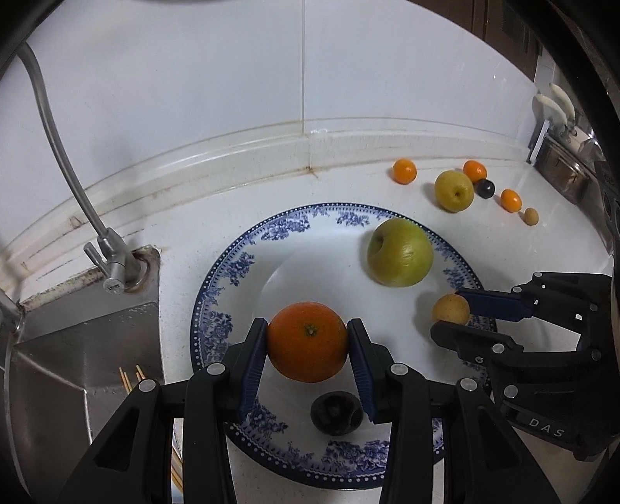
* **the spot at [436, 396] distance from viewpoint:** 6.2 cm
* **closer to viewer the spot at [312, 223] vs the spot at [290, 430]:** the spot at [290, 430]
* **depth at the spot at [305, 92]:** 22.1 cm
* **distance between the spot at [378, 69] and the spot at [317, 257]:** 24.2 cm
